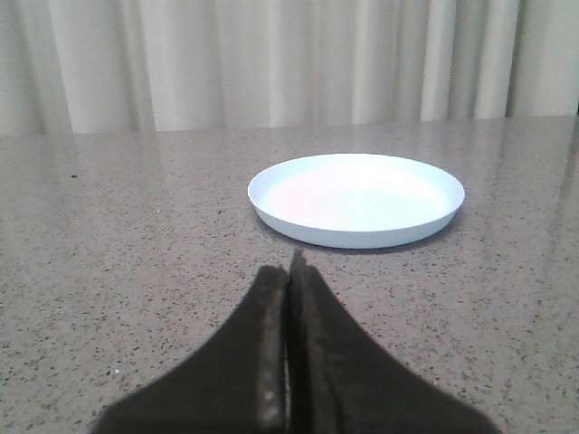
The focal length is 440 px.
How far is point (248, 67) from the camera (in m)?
0.669
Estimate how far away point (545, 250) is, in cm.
31.5
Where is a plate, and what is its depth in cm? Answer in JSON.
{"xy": [357, 200], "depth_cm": 41.3}
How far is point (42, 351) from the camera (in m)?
0.236
